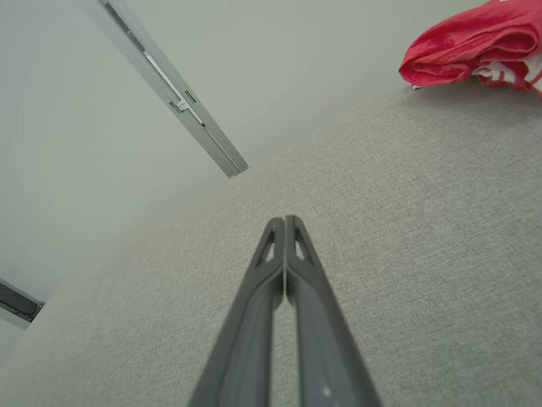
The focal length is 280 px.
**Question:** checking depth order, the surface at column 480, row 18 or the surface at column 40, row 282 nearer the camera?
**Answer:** surface at column 480, row 18

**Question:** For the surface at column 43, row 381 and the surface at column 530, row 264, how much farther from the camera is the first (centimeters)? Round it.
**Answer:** 20

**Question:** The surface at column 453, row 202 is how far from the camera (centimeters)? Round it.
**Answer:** 20

